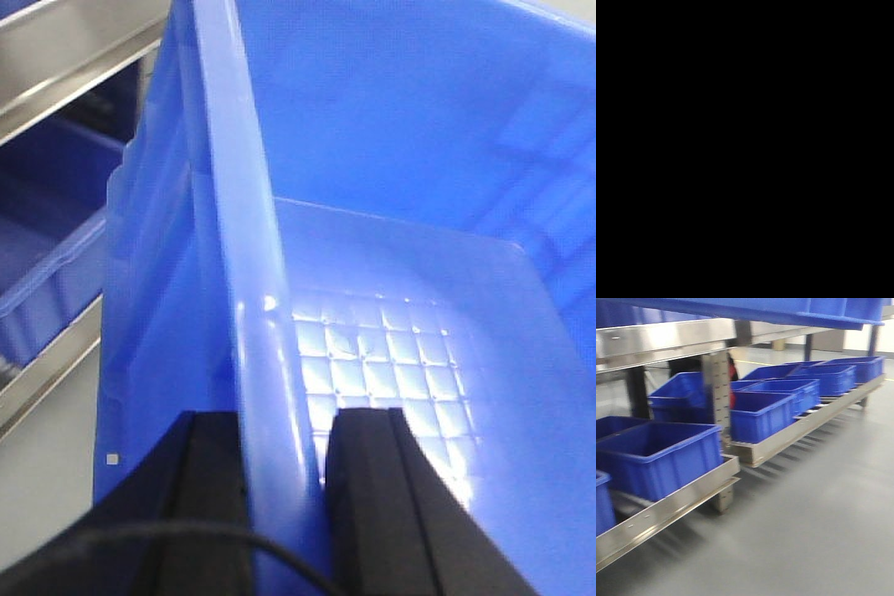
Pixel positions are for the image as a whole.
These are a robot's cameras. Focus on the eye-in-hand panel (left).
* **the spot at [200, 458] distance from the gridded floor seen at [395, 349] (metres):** 0.274
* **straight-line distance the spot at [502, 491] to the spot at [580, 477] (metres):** 0.069
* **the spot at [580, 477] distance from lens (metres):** 0.376
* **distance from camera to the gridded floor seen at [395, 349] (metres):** 0.362
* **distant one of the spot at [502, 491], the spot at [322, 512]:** spot at [502, 491]
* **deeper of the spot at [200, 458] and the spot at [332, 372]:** spot at [332, 372]
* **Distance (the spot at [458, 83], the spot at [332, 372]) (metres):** 0.167
